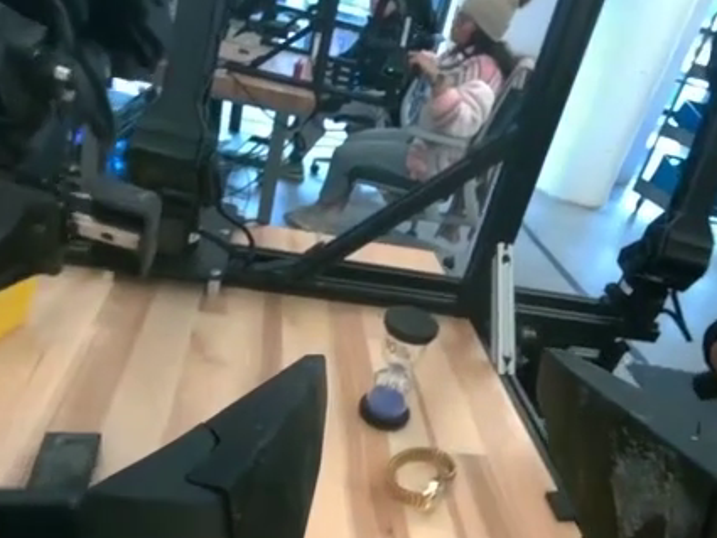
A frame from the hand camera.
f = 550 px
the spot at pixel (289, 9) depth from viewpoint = 207 cm
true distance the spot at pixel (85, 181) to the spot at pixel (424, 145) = 200 cm
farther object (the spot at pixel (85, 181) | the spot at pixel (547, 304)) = the spot at pixel (547, 304)
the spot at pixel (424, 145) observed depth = 218 cm
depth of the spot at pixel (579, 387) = 9 cm
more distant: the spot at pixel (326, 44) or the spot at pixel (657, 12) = the spot at pixel (657, 12)
